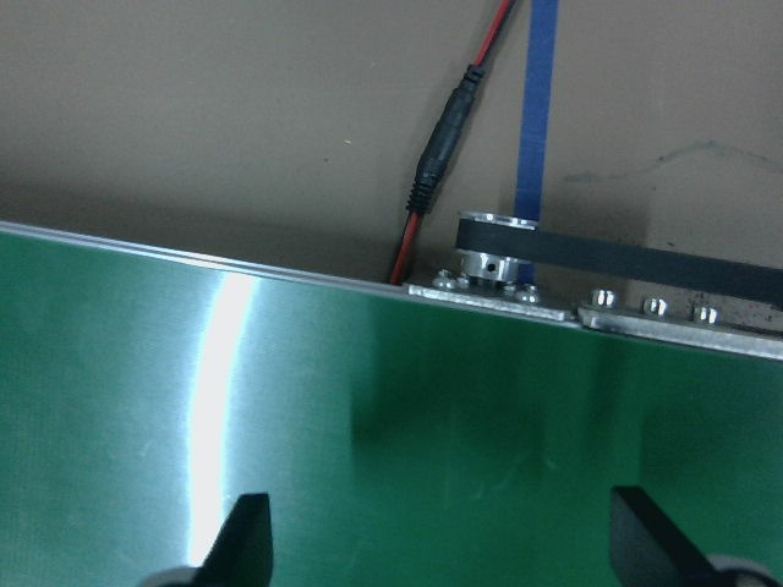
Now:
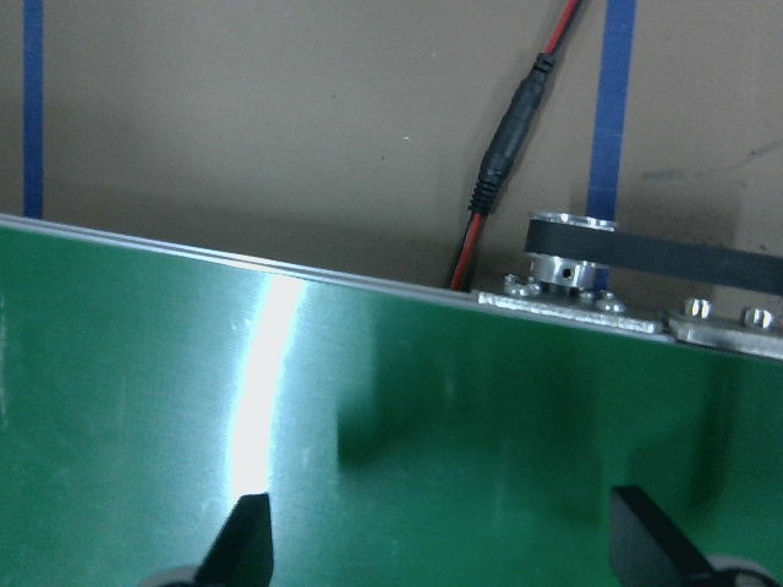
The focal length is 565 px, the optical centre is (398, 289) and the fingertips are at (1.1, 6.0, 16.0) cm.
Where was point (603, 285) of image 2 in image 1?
[528, 279]
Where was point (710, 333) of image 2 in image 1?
[611, 319]
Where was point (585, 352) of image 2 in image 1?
[508, 339]
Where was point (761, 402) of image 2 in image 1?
[655, 380]
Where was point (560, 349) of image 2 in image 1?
[486, 336]
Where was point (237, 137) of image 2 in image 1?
[184, 138]
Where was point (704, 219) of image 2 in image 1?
[619, 218]
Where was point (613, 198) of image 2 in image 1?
[538, 199]
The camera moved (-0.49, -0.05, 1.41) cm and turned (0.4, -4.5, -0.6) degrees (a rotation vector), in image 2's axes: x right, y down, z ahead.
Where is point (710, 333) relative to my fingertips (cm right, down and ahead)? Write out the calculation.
Match in image 1: (611, 319)
Lens distortion: small
Corrected for the turn = (611, 319) rotated by (-0.4, 4.5, 0.6) degrees = (663, 327)
Shift in x = 663 - 710 = -47 px
Pixels from centre = 663 - 398 = 265 px
Depth = (focal length * move right - pixels from centre * move ahead) / shift = (565 * (-0.49) - 265 * 1.41) / (-47) = (-276.85 - 373.65) / (-47) = -650.5 / (-47) = 13.8 cm
Right of the camera = (x - centre x) * depth / focal length = (710 - 398) * 13.8 / 565 = 7.6 cm
Down from the camera = (y - centre y) * depth / focal length = (333 - 289) * 13.8 / 565 = 1.1 cm
Offset = (right, down, depth) - fingertips = (7.6, 1.1, 13.8) - (1.1, 6.0, 16.0) = (6.5, -4.9, -2.2) cm
Between the fingers? no
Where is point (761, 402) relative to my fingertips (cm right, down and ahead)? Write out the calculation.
Match in image 1: (655, 380)
Lens distortion: small
Corrected for the turn = (655, 380) rotated by (-0.4, 4.5, 0.6) degrees = (710, 391)
Shift in x = 710 - 761 = -51 px
Pixels from centre = 710 - 398 = 312 px
Depth = (focal length * move right - pixels from centre * move ahead) / shift = (565 * (-0.49) - 312 * 1.41) / (-51) = (-276.85 - 439.92) / (-51) = -716.77 / (-51) = 14.1 cm
Right of the camera = (x - centre x) * depth / focal length = (761 - 398) * 14.1 / 565 = 9.1 cm
Down from the camera = (y - centre y) * depth / focal length = (402 - 289) * 14.1 / 565 = 2.8 cm
Offset = (right, down, depth) - fingertips = (9.1, 2.8, 14.1) - (1.1, 6.0, 16.0) = (8.0, -3.2, -1.9) cm
Between the fingers? no
